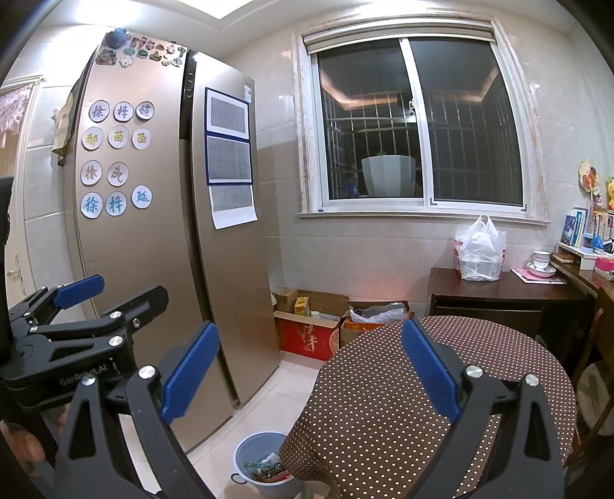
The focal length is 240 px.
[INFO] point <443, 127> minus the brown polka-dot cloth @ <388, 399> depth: 745 millimetres.
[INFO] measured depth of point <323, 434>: 275 millimetres.
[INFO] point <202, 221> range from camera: 831 millimetres.
